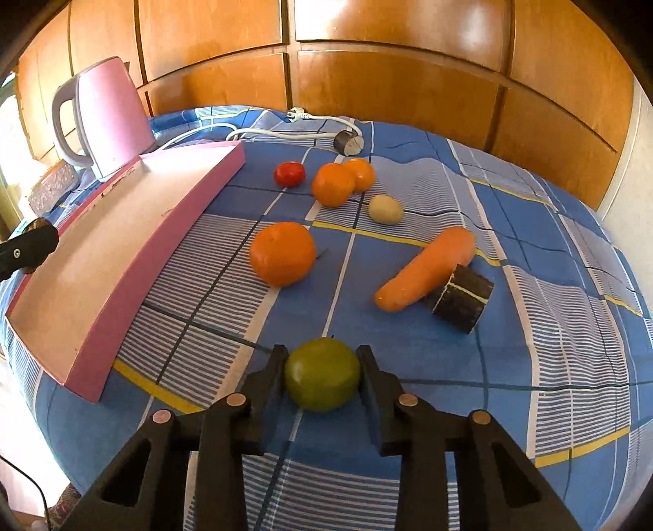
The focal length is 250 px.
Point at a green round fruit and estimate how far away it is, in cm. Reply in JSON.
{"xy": [323, 374], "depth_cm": 9.3}
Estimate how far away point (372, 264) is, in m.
0.166
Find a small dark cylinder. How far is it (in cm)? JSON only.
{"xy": [349, 143], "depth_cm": 27.1}
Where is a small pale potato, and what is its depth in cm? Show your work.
Location: (385, 209)
Opposite edges: (367, 209), (403, 209)
Apparent span = 403 - 367 = 36 px
Actual span ≈ 2.9 cm
Depth = focal length × actual span / apparent span = 250 × 2.9 / 36 = 20.1 cm
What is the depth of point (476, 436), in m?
0.056
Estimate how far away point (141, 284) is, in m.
0.138
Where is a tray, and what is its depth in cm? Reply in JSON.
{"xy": [123, 229], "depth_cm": 19.7}
